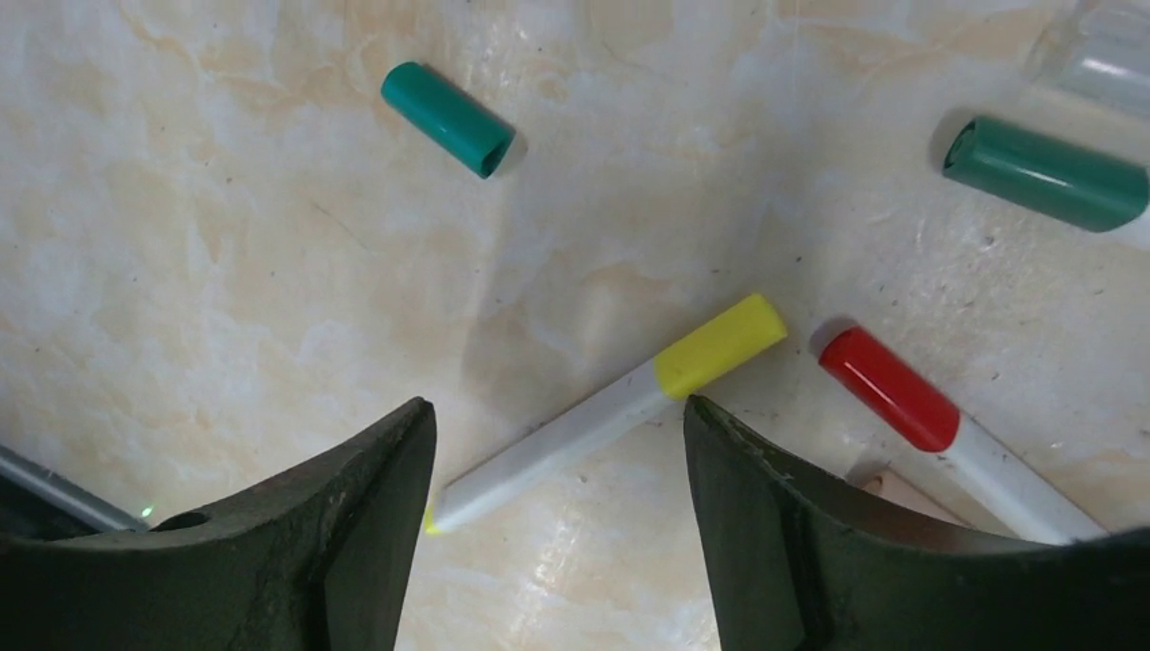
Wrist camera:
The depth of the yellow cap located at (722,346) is 5 in.
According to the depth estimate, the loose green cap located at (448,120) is 5 in from the camera.
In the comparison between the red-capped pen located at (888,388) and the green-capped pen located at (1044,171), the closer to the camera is the green-capped pen.
